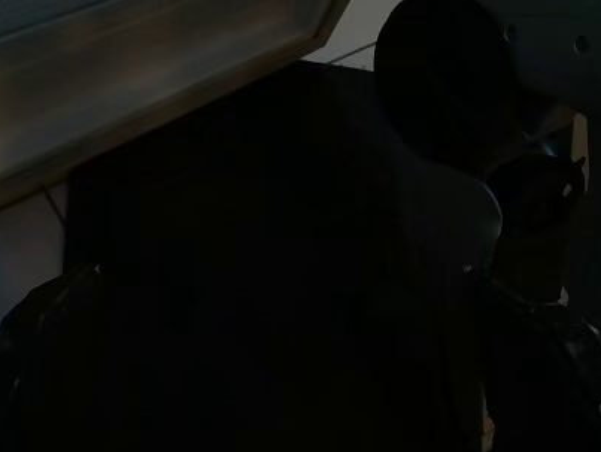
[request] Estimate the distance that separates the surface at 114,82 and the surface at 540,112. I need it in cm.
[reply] 32.4 cm
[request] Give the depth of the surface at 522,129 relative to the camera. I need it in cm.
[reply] 29.5 cm
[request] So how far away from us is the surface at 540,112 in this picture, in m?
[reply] 0.285 m
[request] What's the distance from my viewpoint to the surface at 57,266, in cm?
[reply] 48.1 cm
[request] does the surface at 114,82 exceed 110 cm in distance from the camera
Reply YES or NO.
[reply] NO
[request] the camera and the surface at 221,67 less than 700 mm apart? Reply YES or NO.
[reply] YES
